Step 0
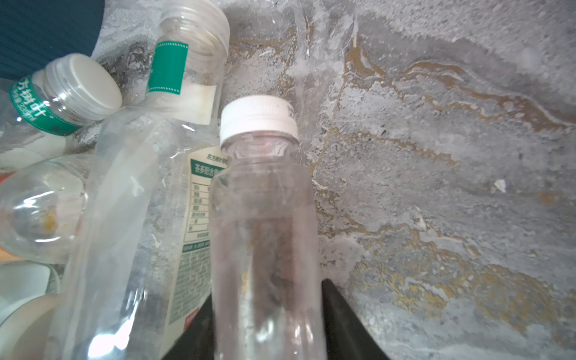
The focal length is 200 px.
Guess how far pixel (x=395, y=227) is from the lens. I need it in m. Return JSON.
{"estimate_m": 0.119}
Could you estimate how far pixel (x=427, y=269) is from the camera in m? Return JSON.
{"estimate_m": 0.114}
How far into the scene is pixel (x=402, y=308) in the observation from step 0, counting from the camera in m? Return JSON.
{"estimate_m": 0.114}
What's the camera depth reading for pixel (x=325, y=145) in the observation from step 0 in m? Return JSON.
{"estimate_m": 0.134}
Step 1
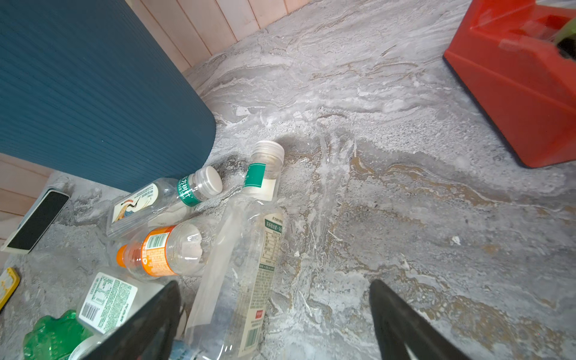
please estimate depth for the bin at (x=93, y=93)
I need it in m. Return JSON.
{"estimate_m": 0.201}
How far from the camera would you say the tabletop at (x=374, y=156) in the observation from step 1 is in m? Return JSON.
{"estimate_m": 0.230}
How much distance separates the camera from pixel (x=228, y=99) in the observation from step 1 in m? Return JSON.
{"estimate_m": 0.390}
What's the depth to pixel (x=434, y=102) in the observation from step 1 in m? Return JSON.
{"estimate_m": 0.226}
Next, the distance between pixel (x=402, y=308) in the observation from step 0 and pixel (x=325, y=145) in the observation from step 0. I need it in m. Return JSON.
{"estimate_m": 0.099}
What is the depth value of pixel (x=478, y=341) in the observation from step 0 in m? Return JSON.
{"estimate_m": 0.105}
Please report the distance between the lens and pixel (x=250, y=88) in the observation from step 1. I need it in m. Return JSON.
{"estimate_m": 0.375}
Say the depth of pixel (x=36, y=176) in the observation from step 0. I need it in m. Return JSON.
{"estimate_m": 0.117}
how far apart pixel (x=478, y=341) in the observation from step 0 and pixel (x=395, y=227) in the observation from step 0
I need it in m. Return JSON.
{"estimate_m": 0.064}
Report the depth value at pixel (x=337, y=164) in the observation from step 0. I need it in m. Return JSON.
{"estimate_m": 0.131}
